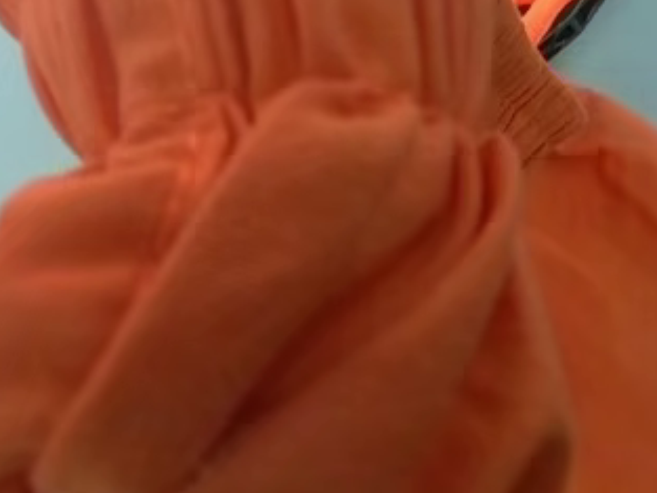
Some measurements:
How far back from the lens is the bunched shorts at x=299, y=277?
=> 2.8 in
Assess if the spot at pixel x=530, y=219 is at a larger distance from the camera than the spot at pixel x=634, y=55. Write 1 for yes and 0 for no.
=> 0
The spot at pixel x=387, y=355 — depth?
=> 2.9 in
